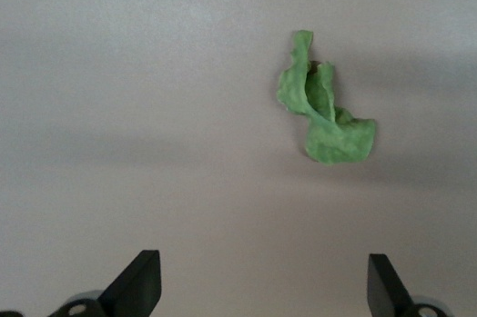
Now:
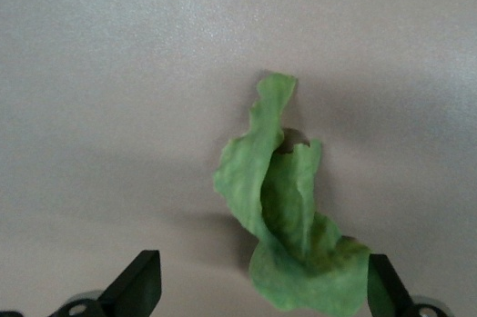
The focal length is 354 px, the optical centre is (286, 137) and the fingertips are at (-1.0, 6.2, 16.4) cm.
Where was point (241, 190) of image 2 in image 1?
[294, 92]
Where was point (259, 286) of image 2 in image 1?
[312, 150]
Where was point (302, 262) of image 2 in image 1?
[332, 122]
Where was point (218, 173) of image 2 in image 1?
[279, 90]
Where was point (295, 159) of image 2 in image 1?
[319, 72]
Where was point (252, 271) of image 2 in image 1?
[307, 142]
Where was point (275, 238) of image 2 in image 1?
[317, 112]
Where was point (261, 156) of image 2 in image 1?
[302, 72]
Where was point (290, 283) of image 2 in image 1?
[328, 135]
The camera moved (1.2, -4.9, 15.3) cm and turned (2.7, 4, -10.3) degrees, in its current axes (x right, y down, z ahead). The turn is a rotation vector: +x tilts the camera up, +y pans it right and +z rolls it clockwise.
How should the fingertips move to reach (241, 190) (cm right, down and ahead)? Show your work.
Match in image 1: (294, 92)
Lens distortion: small
Corrected for the turn = (294, 92) rotated by (-2.7, -4, 10.3) degrees = (276, 109)
Disparity in y = 109 - 190 = -81 px
Pixels from centre = 109 - 137 = -28 px
Depth = (focal length * move down - pixels from centre * move ahead) / disparity = (354 * (-4.9) - (-28) * 15.3) / (-81) = (-1734.6 - (-428.4)) / (-81) = -1306.2 / (-81) = 16.1 cm
Right of the camera = (x - centre x) * depth / focal length = (241 - 286) * 16.1 / 354 = -2.0 cm
Down from the camera = (y - centre y) * depth / focal length = (190 - 137) * 16.1 / 354 = 2.4 cm
From the fingertips = (right, down, depth) - fingertips = (-2.0, 2.4, 16.1) - (-1.0, 6.2, 16.4) = (-1.0, -3.8, -0.3) cm
If I closed now, would that point be between the fingertips? no
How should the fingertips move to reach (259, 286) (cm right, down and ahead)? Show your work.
Match in image 1: (312, 150)
Lens distortion: small
Corrected for the turn = (312, 150) rotated by (-2.7, -4, 10.3) degrees = (283, 169)
Disparity in y = 169 - 286 = -117 px
Pixels from centre = 169 - 137 = 32 px
Depth = (focal length * move down - pixels from centre * move ahead) / disparity = (354 * (-4.9) - 32 * 15.3) / (-117) = (-1734.6 - 489.6) / (-117) = -2224.2 / (-117) = 19.0 cm
Right of the camera = (x - centre x) * depth / focal length = (259 - 286) * 19.0 / 354 = -1.4 cm
Down from the camera = (y - centre y) * depth / focal length = (286 - 137) * 19.0 / 354 = 8.0 cm
From the fingertips = (right, down, depth) - fingertips = (-1.4, 8.0, 19.0) - (-1.0, 6.2, 16.4) = (-0.4, 1.8, 2.6) cm
If I closed now, would that point be between the fingertips? no
